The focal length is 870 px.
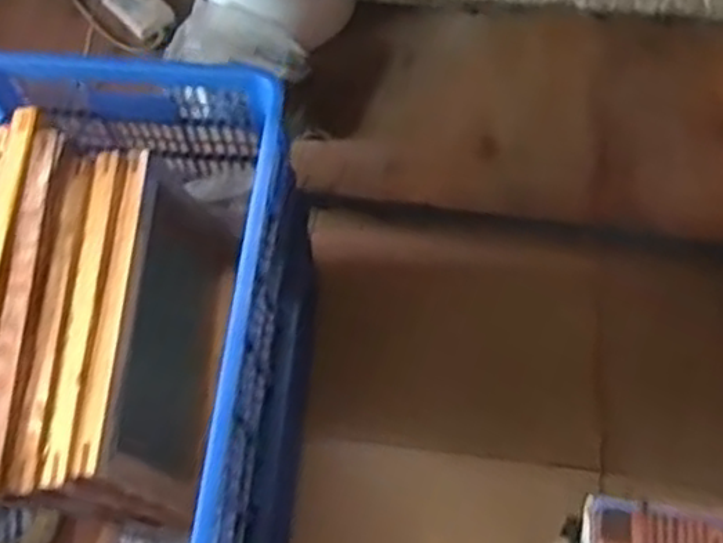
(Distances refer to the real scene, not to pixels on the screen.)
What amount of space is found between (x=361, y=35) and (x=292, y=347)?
0.59 m

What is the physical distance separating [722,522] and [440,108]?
31.13 inches

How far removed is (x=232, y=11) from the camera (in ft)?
4.53

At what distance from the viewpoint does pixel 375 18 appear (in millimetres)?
1494

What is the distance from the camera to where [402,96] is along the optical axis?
1414 mm

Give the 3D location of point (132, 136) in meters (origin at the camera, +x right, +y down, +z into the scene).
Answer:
(-0.312, -0.186, 1.152)

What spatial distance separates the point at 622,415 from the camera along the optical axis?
1391 mm

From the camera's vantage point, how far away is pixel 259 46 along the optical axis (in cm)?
134.9

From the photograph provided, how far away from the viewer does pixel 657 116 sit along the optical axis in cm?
142.2

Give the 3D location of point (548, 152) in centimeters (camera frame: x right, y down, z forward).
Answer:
(28.9, -19.0, 134.7)

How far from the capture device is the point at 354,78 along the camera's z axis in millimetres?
1432

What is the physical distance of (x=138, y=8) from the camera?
4.908ft

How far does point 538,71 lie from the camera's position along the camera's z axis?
4.483 feet

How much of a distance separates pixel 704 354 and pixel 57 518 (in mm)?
932

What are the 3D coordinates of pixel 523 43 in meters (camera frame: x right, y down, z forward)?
(0.262, -0.373, 1.379)

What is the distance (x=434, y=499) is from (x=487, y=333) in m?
0.27

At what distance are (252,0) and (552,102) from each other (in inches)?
20.91
